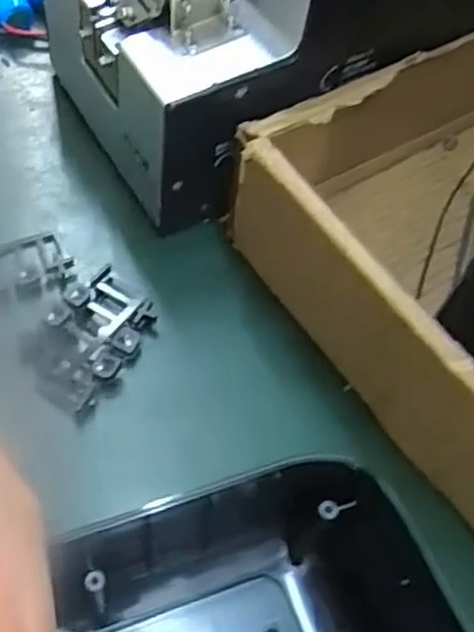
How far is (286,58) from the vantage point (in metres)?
0.25

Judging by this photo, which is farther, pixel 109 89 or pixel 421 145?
pixel 421 145

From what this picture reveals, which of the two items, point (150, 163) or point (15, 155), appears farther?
point (15, 155)

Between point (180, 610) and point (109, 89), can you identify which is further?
point (109, 89)

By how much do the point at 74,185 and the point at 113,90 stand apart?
53mm

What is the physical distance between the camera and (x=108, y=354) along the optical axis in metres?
0.26

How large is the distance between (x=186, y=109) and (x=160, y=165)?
0.106 ft

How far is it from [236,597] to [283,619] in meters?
0.01

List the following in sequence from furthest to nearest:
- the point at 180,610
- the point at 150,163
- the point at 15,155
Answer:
the point at 15,155, the point at 150,163, the point at 180,610

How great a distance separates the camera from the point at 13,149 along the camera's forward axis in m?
0.32

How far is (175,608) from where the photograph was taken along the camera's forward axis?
0.736 ft

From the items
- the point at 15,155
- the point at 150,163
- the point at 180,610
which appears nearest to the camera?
the point at 180,610

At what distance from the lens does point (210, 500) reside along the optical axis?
190 millimetres

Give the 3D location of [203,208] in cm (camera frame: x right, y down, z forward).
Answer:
(-1.5, -4.7, 29.7)

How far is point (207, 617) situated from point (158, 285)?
0.412 ft

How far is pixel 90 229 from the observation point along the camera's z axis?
298 mm

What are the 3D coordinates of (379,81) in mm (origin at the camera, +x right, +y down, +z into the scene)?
(53, -90, 270)

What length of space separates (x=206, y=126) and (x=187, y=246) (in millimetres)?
60

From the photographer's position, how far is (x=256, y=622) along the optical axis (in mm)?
227

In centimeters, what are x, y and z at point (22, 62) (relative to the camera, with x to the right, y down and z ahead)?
(-11.4, -13.5, 34.8)

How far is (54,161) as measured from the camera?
31.8 cm

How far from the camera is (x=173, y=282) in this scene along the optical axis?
0.29 m
